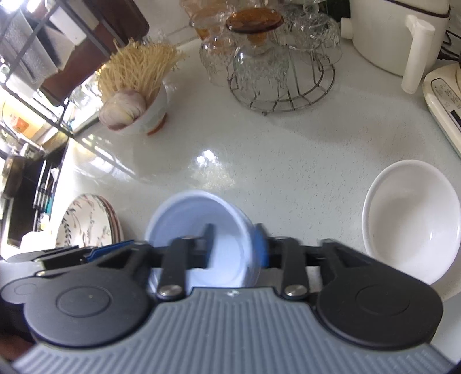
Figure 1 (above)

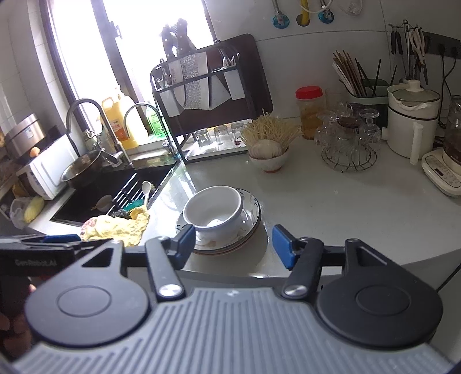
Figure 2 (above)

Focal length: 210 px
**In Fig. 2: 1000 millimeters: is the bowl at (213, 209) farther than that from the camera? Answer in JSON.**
{"answer": false}

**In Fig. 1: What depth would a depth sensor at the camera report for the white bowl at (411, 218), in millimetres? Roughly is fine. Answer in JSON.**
{"answer_mm": 169}

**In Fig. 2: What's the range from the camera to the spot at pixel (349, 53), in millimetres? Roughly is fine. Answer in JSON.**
{"answer_mm": 562}

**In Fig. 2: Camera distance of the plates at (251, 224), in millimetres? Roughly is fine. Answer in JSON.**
{"answer_mm": 418}

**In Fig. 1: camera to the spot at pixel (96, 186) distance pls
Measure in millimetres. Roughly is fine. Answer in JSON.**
{"answer_mm": 356}

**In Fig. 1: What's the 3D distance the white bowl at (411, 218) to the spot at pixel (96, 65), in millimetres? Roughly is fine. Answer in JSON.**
{"answer_mm": 631}

